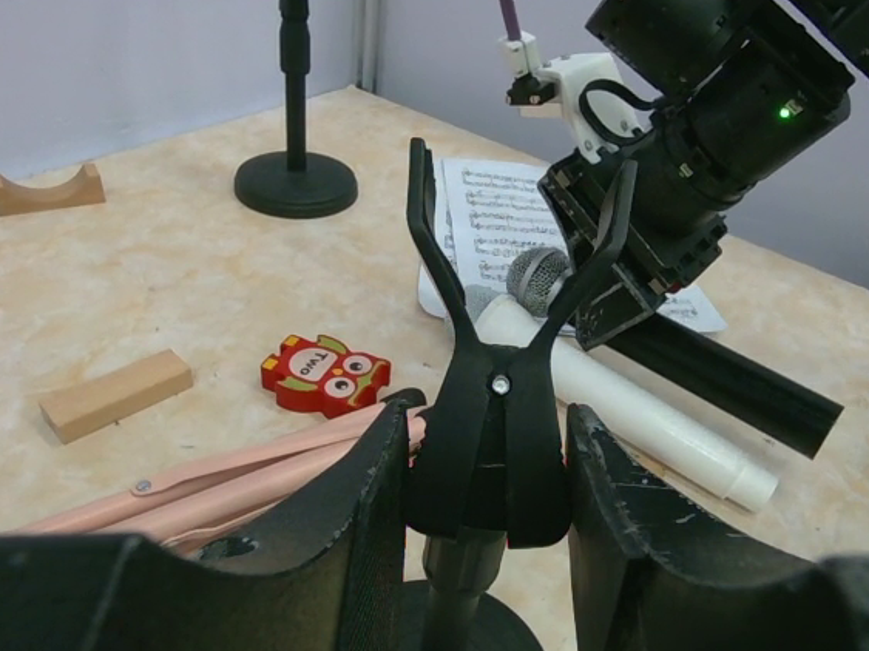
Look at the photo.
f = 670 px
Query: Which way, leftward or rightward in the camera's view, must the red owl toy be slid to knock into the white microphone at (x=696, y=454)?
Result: rightward
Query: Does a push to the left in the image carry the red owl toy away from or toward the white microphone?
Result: away from
